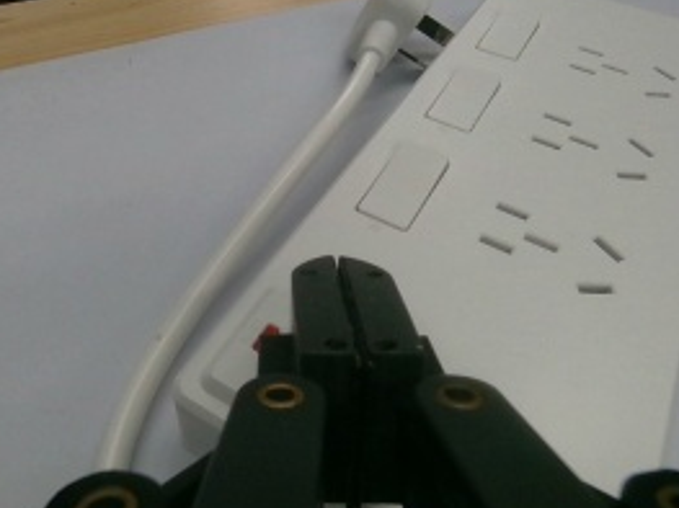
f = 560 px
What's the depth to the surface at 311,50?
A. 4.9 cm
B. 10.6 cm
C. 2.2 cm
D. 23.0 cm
D.
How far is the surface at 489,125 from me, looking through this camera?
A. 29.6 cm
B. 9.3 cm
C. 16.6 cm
C.
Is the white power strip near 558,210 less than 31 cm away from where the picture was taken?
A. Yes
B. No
A.
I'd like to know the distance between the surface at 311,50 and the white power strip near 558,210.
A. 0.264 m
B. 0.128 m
B.
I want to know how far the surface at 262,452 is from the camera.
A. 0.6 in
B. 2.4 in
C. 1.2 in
B.
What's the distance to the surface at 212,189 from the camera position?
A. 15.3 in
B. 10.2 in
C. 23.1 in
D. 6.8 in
D.
